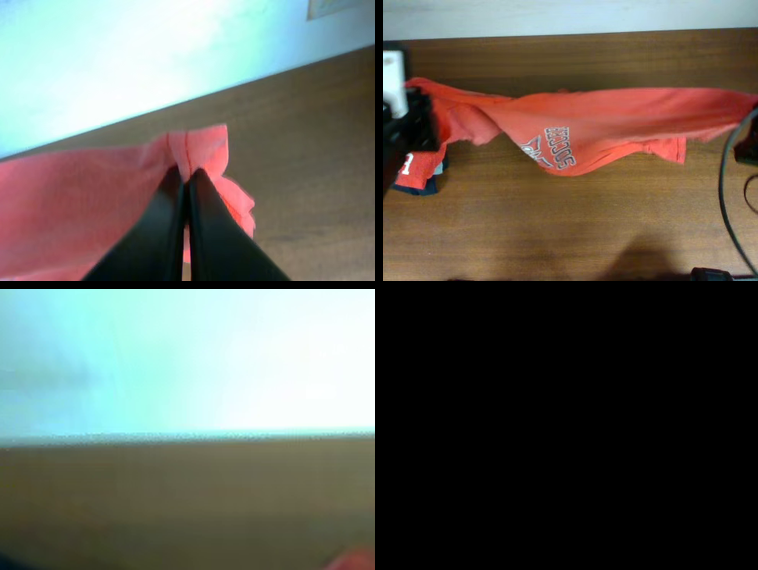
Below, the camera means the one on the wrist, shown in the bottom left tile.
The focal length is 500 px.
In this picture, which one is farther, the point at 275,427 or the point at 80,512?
the point at 275,427

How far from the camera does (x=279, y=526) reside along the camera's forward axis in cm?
66.1

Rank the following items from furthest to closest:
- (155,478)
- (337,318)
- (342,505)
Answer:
1. (155,478)
2. (342,505)
3. (337,318)

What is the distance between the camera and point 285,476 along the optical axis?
717 mm

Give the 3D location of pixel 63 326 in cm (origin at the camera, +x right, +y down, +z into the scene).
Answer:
(-15.3, -12.7, 64.2)

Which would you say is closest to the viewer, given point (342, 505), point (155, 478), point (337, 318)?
point (337, 318)

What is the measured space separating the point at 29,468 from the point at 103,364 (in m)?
0.206

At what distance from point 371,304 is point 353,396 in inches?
5.91

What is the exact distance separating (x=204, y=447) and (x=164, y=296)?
0.813 feet

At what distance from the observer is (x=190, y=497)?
27.68 inches

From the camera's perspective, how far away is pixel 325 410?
2.420ft

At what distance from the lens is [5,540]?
26.62 inches

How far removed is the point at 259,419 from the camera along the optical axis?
2.473 feet

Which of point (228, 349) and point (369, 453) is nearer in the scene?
point (228, 349)

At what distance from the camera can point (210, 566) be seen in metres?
0.627

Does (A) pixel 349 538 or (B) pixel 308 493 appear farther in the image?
(B) pixel 308 493

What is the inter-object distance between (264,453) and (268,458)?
0.012 meters

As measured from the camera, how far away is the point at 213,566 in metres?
0.627

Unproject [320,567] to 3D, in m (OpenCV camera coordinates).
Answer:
(0.171, 0.177, 0.614)

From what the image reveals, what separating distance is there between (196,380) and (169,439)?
0.406 ft

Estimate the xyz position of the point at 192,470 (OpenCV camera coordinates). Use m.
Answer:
(0.008, 0.061, 0.738)

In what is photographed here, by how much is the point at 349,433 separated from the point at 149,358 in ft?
1.082

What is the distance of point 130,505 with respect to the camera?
0.702m
